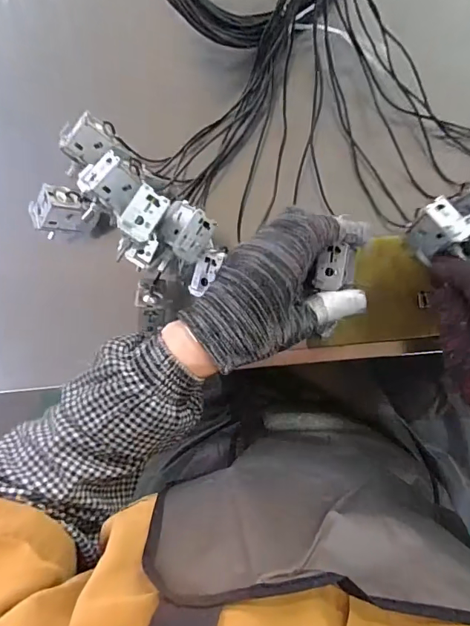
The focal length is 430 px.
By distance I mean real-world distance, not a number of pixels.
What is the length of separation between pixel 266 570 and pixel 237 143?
1.157 feet

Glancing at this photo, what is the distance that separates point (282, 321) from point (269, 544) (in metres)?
0.143

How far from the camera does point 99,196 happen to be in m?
0.356

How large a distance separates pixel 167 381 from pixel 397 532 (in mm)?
173

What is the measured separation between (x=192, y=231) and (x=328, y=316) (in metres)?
0.121

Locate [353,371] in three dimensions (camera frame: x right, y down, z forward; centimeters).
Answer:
(13.5, 6.6, 46.6)

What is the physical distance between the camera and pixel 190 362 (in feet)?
0.980

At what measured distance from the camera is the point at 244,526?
0.225m

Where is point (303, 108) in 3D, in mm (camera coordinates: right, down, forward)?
(67, -193, 414)

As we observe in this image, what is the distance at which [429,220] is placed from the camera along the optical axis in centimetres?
32.5

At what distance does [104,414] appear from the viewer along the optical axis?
293 millimetres

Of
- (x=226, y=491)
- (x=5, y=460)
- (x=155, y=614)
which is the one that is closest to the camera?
(x=155, y=614)

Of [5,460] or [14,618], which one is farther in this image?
[5,460]

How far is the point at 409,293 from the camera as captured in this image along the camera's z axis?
38.1cm

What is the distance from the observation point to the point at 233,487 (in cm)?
25.8

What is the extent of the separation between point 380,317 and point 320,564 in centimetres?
25.0

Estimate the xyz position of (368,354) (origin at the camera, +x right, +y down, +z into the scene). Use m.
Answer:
(0.133, 0.041, 0.406)

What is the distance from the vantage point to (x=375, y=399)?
1.484 ft

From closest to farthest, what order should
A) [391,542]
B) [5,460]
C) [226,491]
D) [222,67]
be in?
[391,542] < [226,491] < [5,460] < [222,67]

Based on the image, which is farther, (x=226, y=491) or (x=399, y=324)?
(x=399, y=324)

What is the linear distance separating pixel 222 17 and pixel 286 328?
0.902 feet

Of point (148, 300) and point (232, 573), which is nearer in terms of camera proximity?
point (232, 573)

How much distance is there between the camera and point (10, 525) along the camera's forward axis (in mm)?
256
